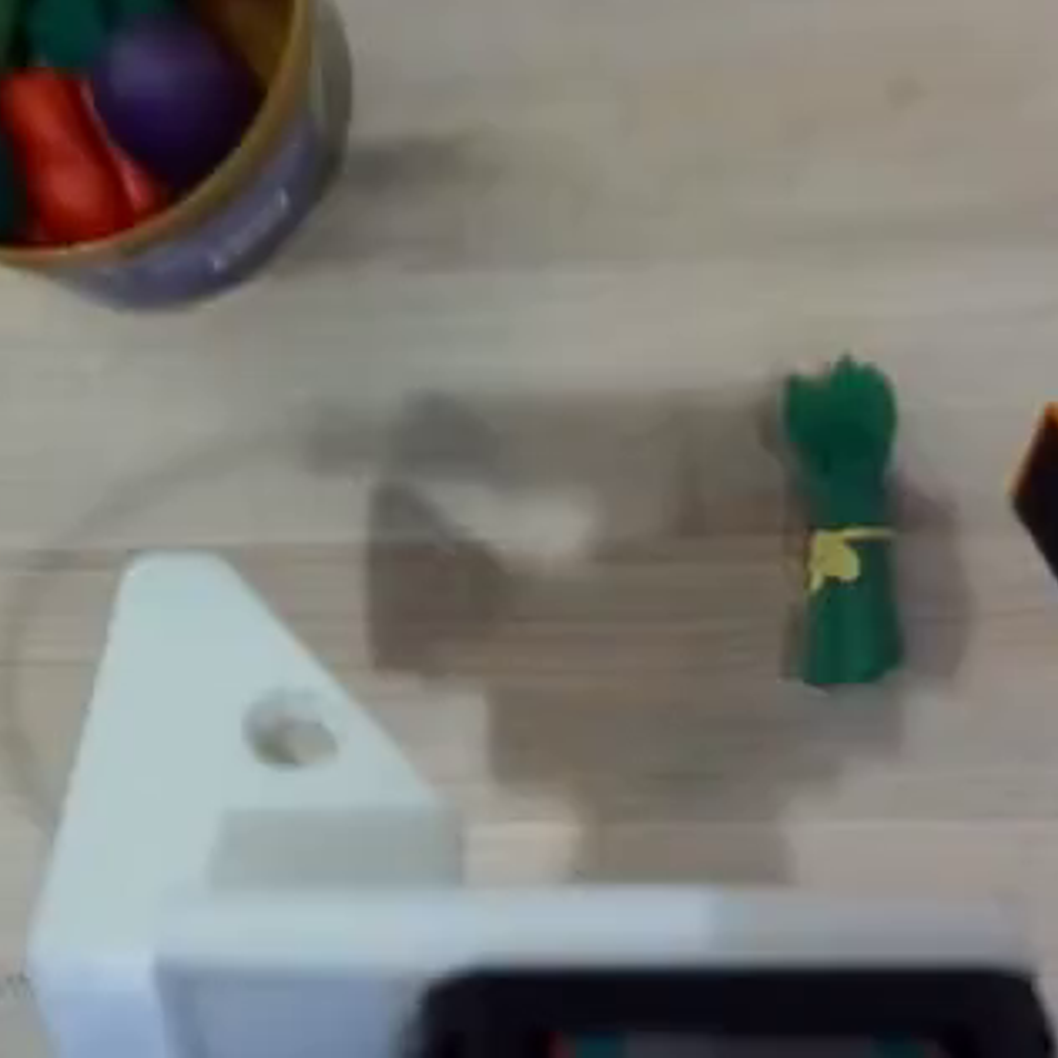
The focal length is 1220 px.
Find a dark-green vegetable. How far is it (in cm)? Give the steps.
Pixel: (842, 523)
Opposite edges: (835, 363), (845, 684)
Size in pixels = √((845 − 835)² + (684 − 363)²) = 321 px
Actual size ≈ 10.4 cm
Distance = focal length × actual size / size in pixels = 1220 × 10.4 / 321 = 39.5 cm
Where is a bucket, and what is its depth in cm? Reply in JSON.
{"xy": [68, 55], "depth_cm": 39.2}
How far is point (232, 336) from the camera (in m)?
0.435
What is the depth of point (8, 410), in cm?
44.3
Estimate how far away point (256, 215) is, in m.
0.389
